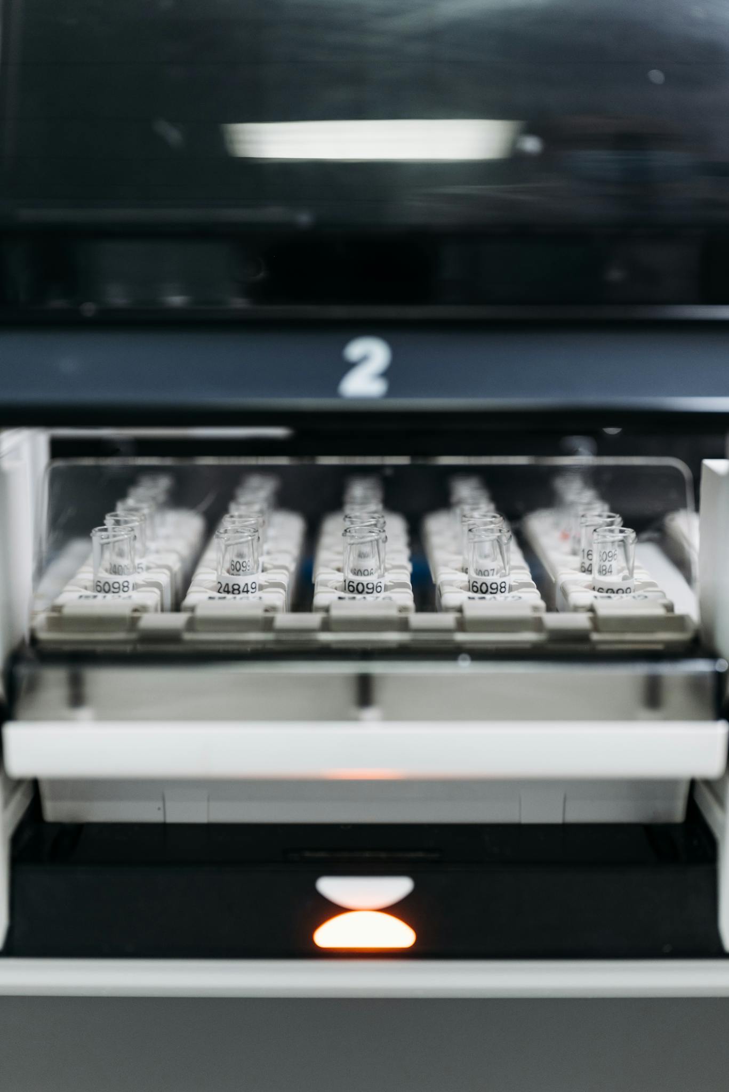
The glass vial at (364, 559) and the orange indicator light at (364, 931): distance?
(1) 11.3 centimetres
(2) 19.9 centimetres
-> (1) 11.3 centimetres
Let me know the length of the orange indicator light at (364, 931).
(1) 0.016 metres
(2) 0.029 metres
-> (2) 0.029 metres
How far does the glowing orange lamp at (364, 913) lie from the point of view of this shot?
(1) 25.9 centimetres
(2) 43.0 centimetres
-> (2) 43.0 centimetres
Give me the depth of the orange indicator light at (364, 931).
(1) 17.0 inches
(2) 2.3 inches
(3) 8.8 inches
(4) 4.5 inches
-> (1) 17.0 inches
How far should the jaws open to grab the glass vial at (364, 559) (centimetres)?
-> 1.3 centimetres
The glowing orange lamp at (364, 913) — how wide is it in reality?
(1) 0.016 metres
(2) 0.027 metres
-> (2) 0.027 metres
